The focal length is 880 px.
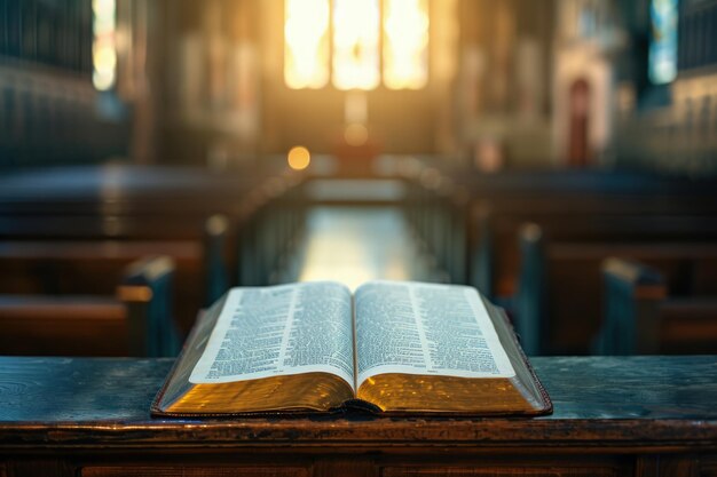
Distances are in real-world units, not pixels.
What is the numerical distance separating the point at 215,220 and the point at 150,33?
10325mm

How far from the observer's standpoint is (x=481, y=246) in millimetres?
3949

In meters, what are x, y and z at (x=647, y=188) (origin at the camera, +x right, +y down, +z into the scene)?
(1.98, -0.35, 6.02)

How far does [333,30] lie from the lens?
15773 millimetres

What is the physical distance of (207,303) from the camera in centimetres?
294

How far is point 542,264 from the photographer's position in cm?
293

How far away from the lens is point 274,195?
6.07 m

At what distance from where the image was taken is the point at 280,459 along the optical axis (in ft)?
3.18

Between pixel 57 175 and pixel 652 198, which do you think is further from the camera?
pixel 57 175

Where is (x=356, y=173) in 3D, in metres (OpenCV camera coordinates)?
(-0.03, -0.99, 13.27)

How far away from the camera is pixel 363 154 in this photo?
13516mm

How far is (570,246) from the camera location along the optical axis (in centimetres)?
329

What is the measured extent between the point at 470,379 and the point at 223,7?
47.3ft

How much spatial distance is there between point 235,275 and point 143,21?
1004cm

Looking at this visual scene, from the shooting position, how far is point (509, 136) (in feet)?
45.7

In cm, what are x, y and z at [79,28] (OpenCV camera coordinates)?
(-307, -232, 966)

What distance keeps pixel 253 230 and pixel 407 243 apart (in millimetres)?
3601

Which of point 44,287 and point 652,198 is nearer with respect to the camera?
point 44,287

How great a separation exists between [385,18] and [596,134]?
5.74m

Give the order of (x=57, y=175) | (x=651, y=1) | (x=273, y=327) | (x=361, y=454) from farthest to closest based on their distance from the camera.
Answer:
(x=651, y=1), (x=57, y=175), (x=273, y=327), (x=361, y=454)

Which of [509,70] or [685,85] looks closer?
[685,85]

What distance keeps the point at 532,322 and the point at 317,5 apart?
13.7 meters

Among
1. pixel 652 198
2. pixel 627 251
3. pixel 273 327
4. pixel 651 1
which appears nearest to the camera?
pixel 273 327
